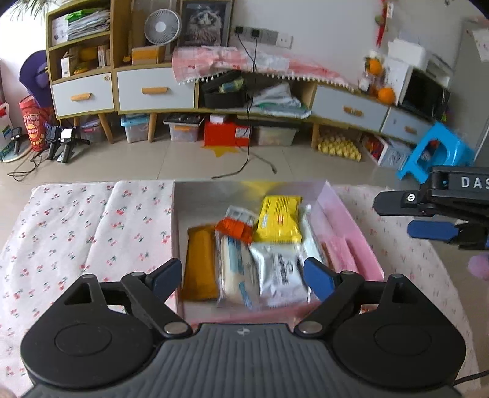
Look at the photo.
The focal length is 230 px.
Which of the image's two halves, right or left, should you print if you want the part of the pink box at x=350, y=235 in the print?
right

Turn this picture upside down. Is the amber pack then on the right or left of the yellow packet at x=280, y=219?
right

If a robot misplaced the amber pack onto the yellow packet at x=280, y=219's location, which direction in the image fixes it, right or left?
left

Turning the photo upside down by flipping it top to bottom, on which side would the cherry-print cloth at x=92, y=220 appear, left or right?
left

